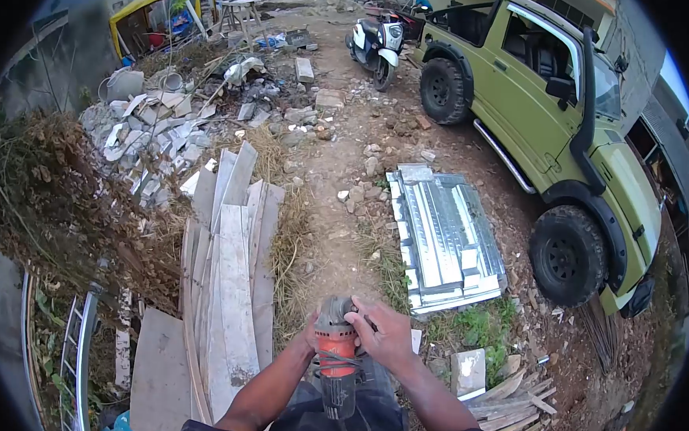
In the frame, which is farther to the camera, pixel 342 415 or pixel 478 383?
pixel 478 383

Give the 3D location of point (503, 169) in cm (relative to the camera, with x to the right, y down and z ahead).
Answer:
(160.4, -47.3, 201.8)

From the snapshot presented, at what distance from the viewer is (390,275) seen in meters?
1.463

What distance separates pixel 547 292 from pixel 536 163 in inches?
39.03

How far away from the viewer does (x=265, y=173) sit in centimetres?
183.6

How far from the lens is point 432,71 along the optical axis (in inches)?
83.52

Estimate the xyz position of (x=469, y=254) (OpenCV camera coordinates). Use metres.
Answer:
(0.813, 0.242, 1.404)

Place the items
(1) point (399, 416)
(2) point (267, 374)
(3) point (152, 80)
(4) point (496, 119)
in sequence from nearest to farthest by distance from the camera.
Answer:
(2) point (267, 374)
(1) point (399, 416)
(4) point (496, 119)
(3) point (152, 80)

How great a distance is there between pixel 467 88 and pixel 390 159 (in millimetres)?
1018

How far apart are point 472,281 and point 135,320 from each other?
2070 mm

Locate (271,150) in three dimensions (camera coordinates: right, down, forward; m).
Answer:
(-0.619, -0.562, 1.962)

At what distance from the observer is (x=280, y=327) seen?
1306mm

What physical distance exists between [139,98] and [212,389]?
2846 millimetres

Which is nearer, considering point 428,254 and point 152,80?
point 428,254

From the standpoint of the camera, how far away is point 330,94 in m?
2.600

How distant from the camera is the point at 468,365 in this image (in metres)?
1.013

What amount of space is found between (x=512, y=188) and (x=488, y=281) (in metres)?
1.066

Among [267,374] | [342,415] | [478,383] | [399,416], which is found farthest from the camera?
[478,383]

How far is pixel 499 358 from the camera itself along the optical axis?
1.028 meters

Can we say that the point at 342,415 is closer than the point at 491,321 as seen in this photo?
Yes

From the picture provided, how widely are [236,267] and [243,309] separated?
0.247m

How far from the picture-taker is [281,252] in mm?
1401

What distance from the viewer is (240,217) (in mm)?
1434
